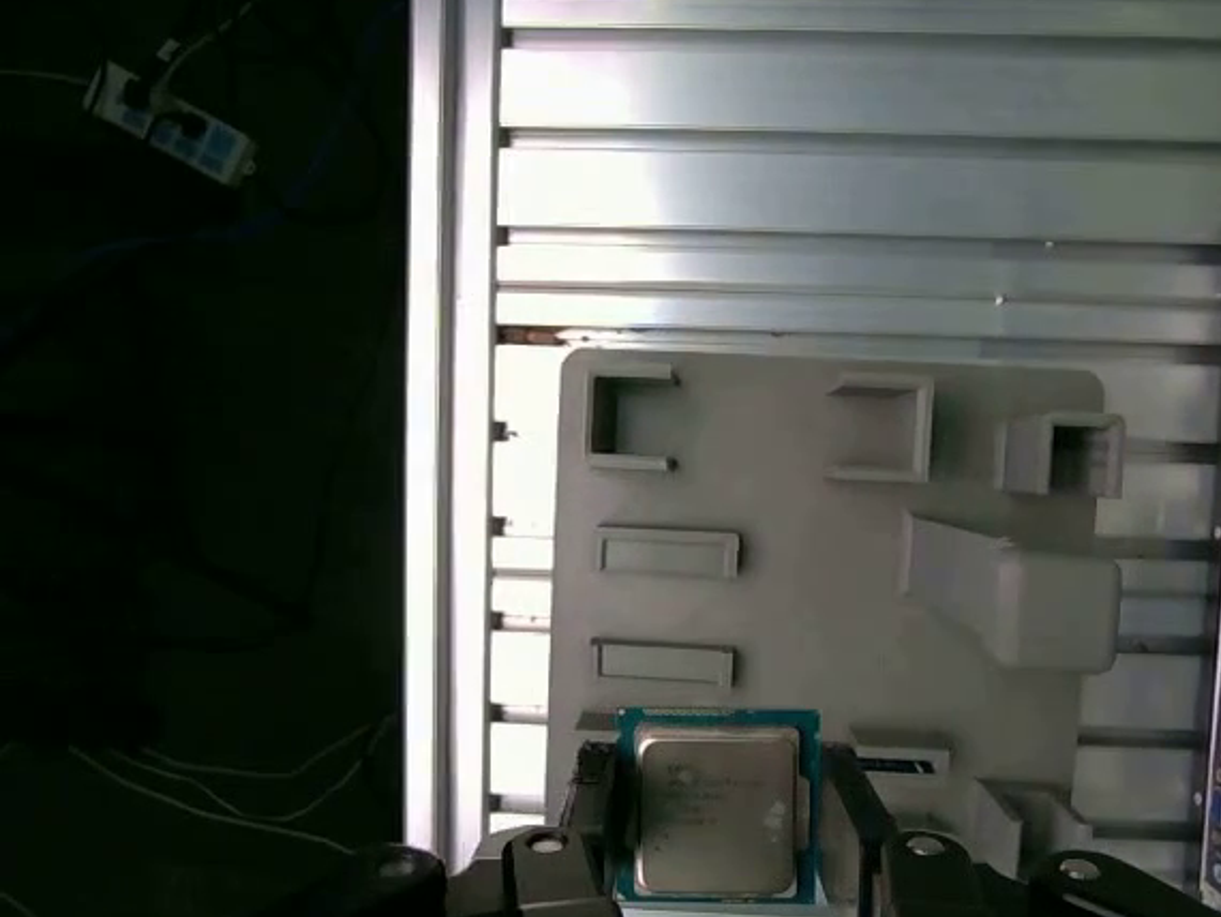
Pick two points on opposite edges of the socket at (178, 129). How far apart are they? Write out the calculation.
True size ≈ 25.1 cm
Endpoints: (93, 83), (251, 169)
Apparent size = sqrt((251 - 93)^2 + (169 - 83)^2) = 180 px
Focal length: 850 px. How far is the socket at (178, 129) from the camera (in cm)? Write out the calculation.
Depth = focal length * true size / apparent size = 850 * 25.1 / 180 = 118.5 cm
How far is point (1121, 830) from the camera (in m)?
0.35
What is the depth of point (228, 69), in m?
1.16
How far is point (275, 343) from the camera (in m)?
1.18
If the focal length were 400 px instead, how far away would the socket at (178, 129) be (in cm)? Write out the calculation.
Depth = focal length * true size / apparent size = 400 * 25.1 / 180 = 55.8 cm
